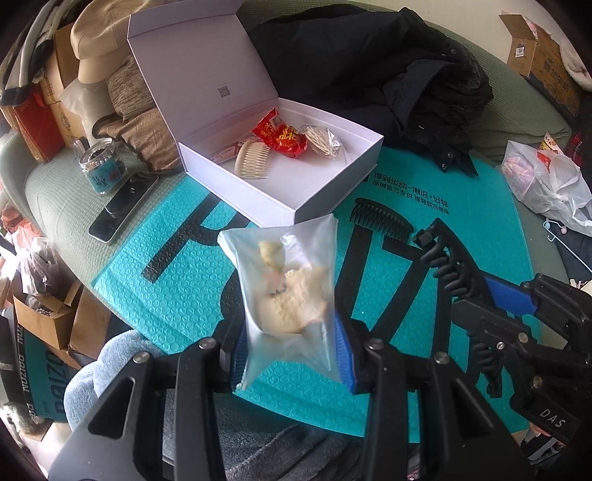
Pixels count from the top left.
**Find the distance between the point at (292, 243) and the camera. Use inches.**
Approx. 4.8 in

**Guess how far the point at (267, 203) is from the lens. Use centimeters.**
Approx. 22.5 cm

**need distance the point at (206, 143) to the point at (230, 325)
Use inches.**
Approx. 12.6 in

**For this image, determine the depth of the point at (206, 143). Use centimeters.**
Approx. 32.3 cm

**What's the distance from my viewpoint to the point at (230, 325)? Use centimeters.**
Approx. 9.0 cm

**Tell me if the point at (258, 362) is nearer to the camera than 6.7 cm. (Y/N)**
N

